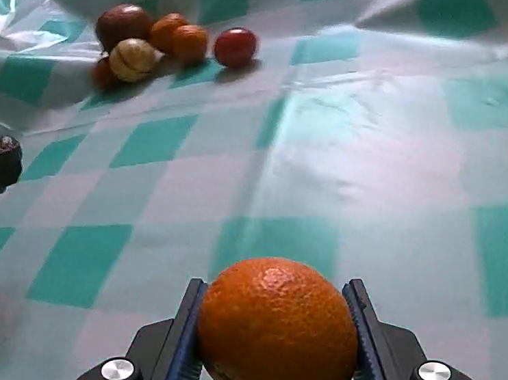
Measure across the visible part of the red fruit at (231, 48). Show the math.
True span ≈ 3.7 cm
Endpoints: (213, 48), (257, 48)
Span in the image = 257 - 213 = 44 px
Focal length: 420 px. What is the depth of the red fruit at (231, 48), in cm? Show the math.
Distance from the camera = focal length * true span / span in the image = 420 * 3.7 / 44 = 35.3 cm
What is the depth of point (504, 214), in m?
0.158
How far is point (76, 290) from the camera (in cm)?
19.4
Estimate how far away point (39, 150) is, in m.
0.353
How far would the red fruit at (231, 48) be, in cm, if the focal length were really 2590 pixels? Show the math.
Distance from the camera = focal length * true span / span in the image = 2590 * 3.7 / 44 = 217.8 cm
